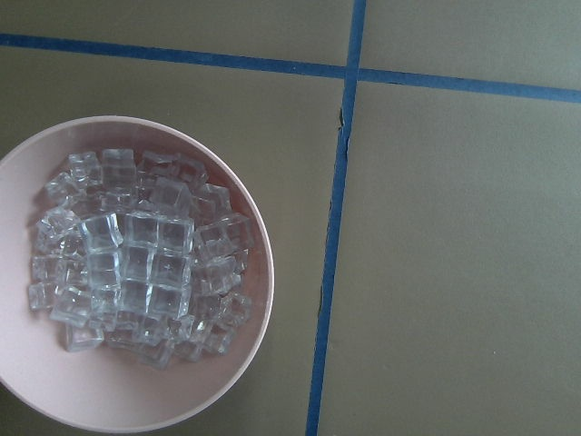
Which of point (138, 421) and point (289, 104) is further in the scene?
point (289, 104)

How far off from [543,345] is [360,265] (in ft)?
0.563

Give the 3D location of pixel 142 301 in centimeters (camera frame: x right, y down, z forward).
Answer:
(-10.9, 6.2, 30.7)

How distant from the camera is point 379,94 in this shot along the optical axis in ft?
1.144

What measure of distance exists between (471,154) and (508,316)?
0.465 feet

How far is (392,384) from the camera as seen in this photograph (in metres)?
0.365

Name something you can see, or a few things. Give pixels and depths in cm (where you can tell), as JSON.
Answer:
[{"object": "ice", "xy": [137, 273], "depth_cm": 30.5}, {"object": "round pink bowl", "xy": [259, 263]}]

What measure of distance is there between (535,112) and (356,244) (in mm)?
184

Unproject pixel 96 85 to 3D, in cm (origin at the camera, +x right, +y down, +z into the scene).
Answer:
(-16.4, -11.0, 35.4)

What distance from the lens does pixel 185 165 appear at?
30.0 cm

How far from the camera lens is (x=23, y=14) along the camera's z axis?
0.351 metres

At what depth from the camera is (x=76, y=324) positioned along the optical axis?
12.38 inches

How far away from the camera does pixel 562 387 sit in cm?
36.1

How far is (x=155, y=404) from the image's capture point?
11.63 inches

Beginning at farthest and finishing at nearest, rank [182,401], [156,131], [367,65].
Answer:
[367,65]
[182,401]
[156,131]

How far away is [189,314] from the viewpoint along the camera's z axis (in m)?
0.313

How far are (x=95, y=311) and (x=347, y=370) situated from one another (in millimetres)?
211

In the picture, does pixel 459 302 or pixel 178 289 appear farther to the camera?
pixel 459 302
